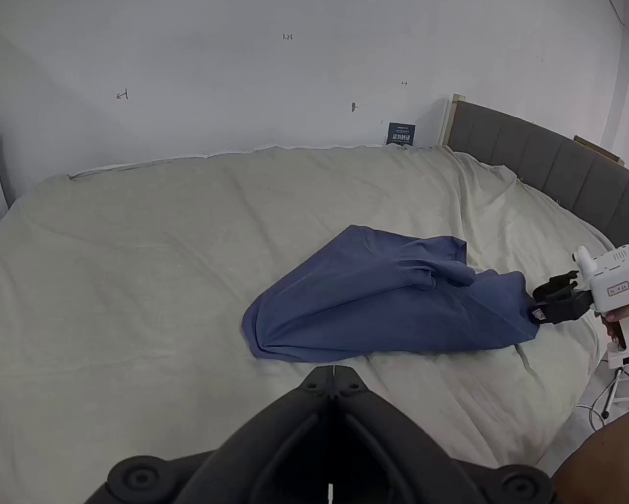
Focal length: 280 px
Which is farther out, the spot at (317, 381) or the spot at (455, 111)?

the spot at (455, 111)

Could you check which is nearer to the camera, the spot at (429, 226) or the spot at (204, 145)?

the spot at (429, 226)

how much further is the spot at (230, 106) than the spot at (422, 328) from the cam
I need it in centimeters.

about 64 centimeters

170 centimeters: is the spot at (407, 28) farther than that from the camera? Yes or no?

no

The spot at (407, 28) from the spot at (204, 145), distance? I need it in centimeters.

about 108 centimeters

Compute the norm of the vector from the spot at (455, 111) to the spot at (317, 381). I need it in centimeters.

about 159 centimeters

